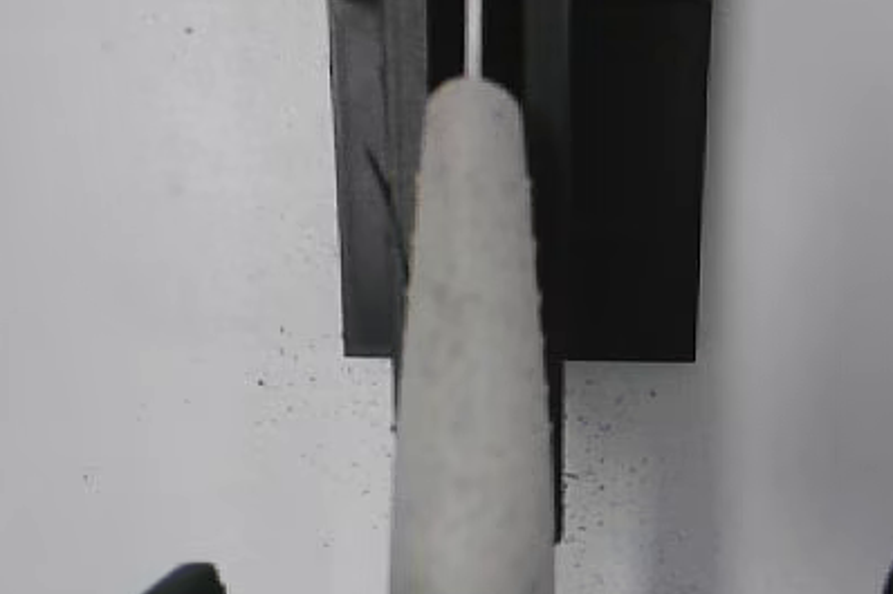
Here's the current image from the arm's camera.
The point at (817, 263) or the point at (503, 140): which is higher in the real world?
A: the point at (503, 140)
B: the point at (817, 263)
A
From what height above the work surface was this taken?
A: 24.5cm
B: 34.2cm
A
